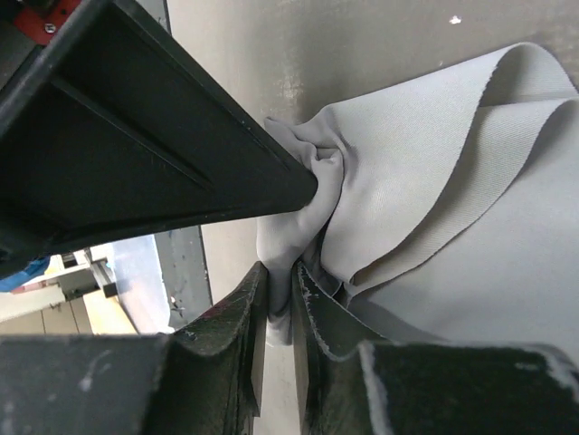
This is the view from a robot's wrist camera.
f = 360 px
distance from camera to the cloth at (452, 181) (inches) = 3.7
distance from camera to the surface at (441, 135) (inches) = 3.6
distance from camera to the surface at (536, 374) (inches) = 1.3
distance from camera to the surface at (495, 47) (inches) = 3.1
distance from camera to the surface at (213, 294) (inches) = 10.9
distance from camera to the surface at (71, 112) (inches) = 3.3
